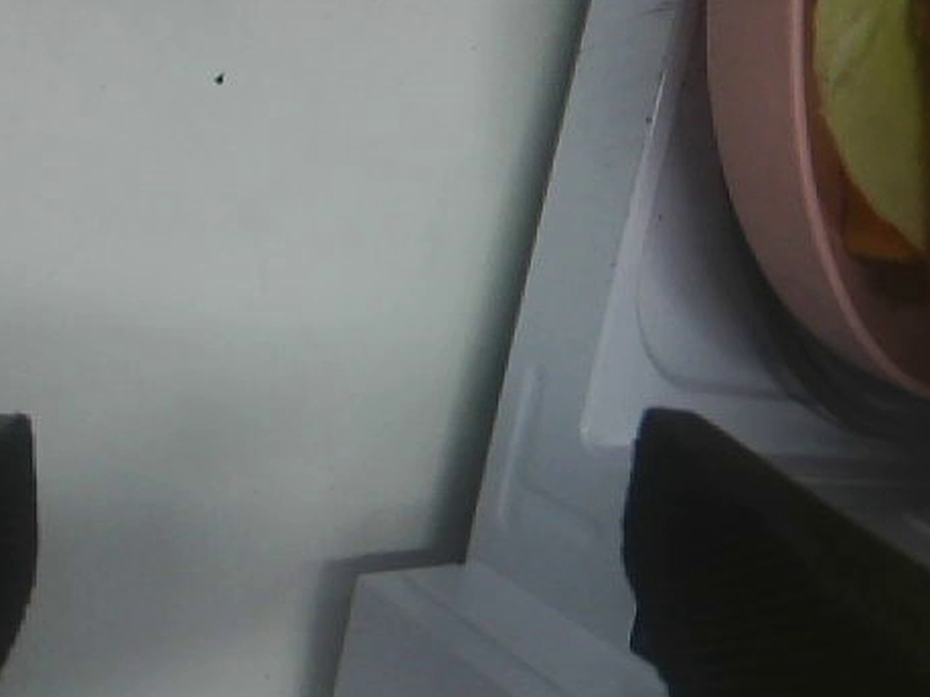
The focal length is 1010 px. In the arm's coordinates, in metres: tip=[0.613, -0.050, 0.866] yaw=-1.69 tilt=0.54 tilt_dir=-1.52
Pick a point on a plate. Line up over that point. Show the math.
Plate: at (760, 80)
Where the gripper would land: (48, 241)
Gap right in the image ≈ 0.141 m
Gap up in the image ≈ 0.033 m
Image right, in the arm's axes = (cos(yaw), sin(yaw)) = (cos(-1.69), sin(-1.69)) = (-0.119, -0.993)
Image up, in the arm's axes = (-sin(yaw), cos(yaw)) = (0.993, -0.119)
Move = gap right × image right + gap up × image up = 0.141 × (-0.119, -0.993) + 0.033 × (0.993, -0.119) = (0.016, -0.144) m
New position = tip + move = (0.613, -0.050) + (0.016, -0.144) = (0.629, -0.194) m
Distance to move = √(0.016² + (-0.144)²) = 0.145 m
Already lined up (within 0.02 m)? 0.145 ≥ 0.02, so no
